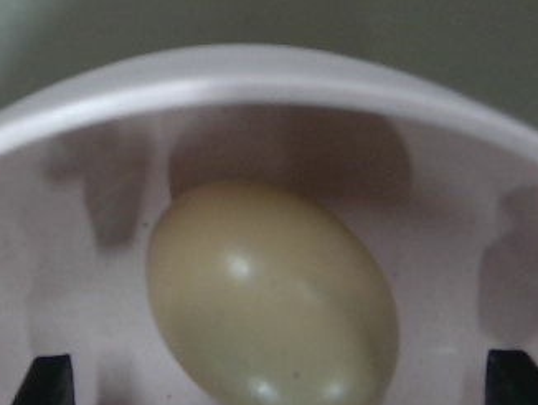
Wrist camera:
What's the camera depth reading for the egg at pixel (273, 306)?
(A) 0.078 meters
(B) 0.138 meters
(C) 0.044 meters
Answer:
B
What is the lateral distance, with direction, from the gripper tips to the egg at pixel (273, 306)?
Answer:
left 0.002 meters
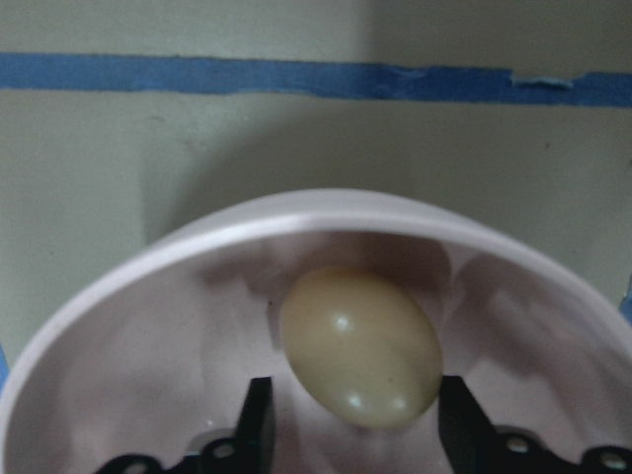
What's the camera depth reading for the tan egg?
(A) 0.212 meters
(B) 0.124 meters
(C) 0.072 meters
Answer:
B
